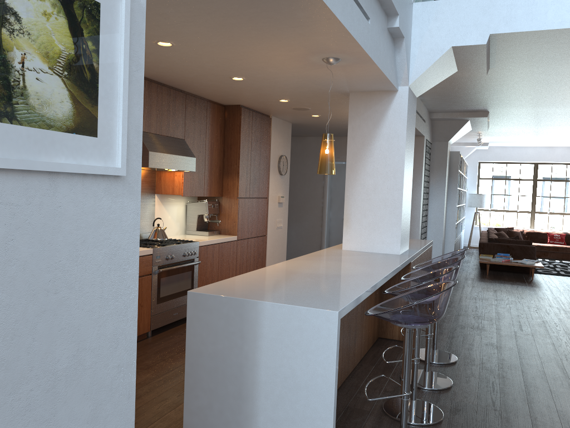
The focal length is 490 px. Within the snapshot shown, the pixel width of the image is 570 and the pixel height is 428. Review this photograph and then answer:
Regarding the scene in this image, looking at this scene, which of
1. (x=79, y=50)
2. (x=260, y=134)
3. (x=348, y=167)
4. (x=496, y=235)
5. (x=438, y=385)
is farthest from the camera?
(x=496, y=235)

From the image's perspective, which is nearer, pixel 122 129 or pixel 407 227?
pixel 122 129

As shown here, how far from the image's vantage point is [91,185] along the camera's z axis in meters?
1.20

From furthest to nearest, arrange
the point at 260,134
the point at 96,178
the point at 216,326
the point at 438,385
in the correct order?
the point at 260,134
the point at 438,385
the point at 216,326
the point at 96,178

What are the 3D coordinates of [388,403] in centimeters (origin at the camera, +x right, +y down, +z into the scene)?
(72, 131, 343)

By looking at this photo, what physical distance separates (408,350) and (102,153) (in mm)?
2063

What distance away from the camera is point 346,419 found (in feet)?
10.5

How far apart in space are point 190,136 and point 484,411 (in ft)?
12.9

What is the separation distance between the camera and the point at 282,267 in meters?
3.86

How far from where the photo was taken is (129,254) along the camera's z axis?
1343mm

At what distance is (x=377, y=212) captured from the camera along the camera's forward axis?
16.6ft

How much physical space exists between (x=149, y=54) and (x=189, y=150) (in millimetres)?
1539

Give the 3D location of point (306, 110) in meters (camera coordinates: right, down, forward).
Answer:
(0.28, -1.34, 6.39)

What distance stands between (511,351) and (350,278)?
2327 millimetres

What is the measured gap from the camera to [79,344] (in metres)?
1.19

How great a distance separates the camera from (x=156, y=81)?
495 cm

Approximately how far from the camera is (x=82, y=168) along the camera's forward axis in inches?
45.2

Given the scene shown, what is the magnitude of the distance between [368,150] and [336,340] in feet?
9.62

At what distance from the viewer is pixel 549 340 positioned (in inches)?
205

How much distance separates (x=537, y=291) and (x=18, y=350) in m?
8.42

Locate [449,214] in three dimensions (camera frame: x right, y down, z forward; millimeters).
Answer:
(3448, 18, 10347)

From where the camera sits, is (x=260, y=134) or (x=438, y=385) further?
(x=260, y=134)

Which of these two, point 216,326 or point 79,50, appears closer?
point 79,50
